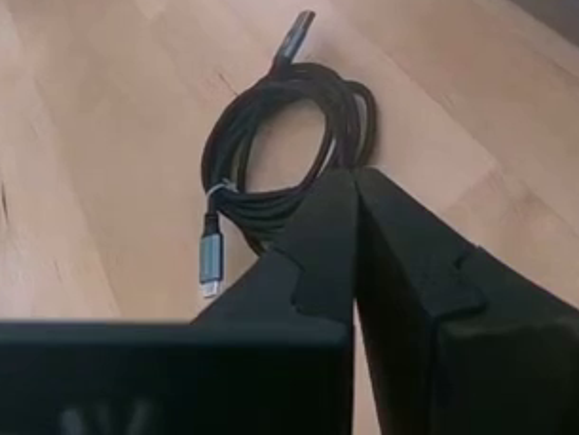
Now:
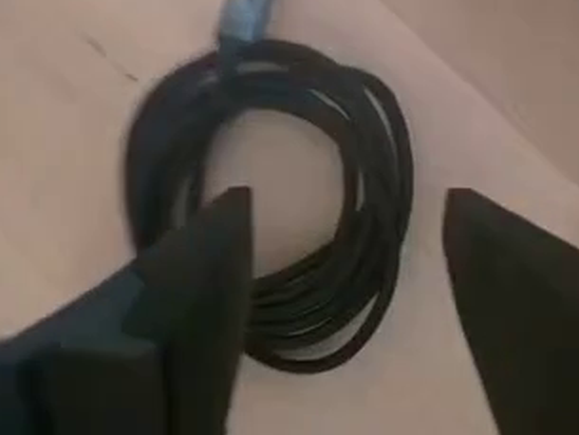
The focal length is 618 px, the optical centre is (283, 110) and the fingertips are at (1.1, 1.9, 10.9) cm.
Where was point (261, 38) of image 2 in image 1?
[298, 60]
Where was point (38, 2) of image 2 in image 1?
[201, 58]
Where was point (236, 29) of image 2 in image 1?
[282, 52]
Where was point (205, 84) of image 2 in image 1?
[262, 86]
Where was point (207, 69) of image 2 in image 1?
[265, 77]
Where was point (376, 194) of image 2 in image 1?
[341, 150]
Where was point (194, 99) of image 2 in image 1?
[255, 95]
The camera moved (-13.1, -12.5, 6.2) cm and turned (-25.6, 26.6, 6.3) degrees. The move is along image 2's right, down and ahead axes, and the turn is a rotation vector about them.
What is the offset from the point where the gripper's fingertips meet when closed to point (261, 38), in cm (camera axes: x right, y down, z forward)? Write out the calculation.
Same point in image 1: (298, 60)
Lens distortion: small
Without the rotation = (298, 60) rotated by (25.6, -26.6, -6.3) degrees = (-64, -264)
Disparity in x = -64 - 261 = -325 px
Pixels from centre = -64 - 283 = -347 px
Depth = (focal length * move right - pixels from centre * move ahead) / disparity = (618 * (-13.1) - (-347) * 6.2) / (-325) = (-8095.8 - (-2151.4)) / (-325) = -5944.4 / (-325) = 18.3 cm
Right of the camera = (x - centre x) * depth / focal length = (261 - 283) * 18.3 / 618 = -0.7 cm
Down from the camera = (y - centre y) * depth / focal length = (38 - 110) * 18.3 / 618 = -2.1 cm
From the fingertips = (right, down, depth) - fingertips = (-0.7, -2.1, 18.3) - (1.1, 1.9, 10.9) = (-1.8, -4.0, 7.4) cm
Is that point where the fingertips would close? no
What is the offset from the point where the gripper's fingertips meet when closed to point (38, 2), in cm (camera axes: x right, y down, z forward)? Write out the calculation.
Same point in image 1: (201, 58)
Lens distortion: small
Without the rotation = (201, 58) rotated by (25.6, -26.6, -6.3) degrees = (-218, -274)
Disparity in y = -274 - 2 = -276 px
Pixels from centre = -274 - 110 = -384 px
Depth = (focal length * move down - pixels from centre * move ahead) / disparity = (618 * (-12.5) - (-384) * 6.2) / (-276) = (-7725 - (-2380.8)) / (-276) = -5344.2 / (-276) = 19.4 cm
Right of the camera = (x - centre x) * depth / focal length = (38 - 283) * 19.4 / 618 = -7.7 cm
Down from the camera = (y - centre y) * depth / focal length = (2 - 110) * 19.4 / 618 = -3.4 cm
From the fingertips = (right, down, depth) - fingertips = (-7.7, -3.4, 19.4) - (1.1, 1.9, 10.9) = (-8.8, -5.3, 8.5) cm
Is that point where the fingertips would close? no
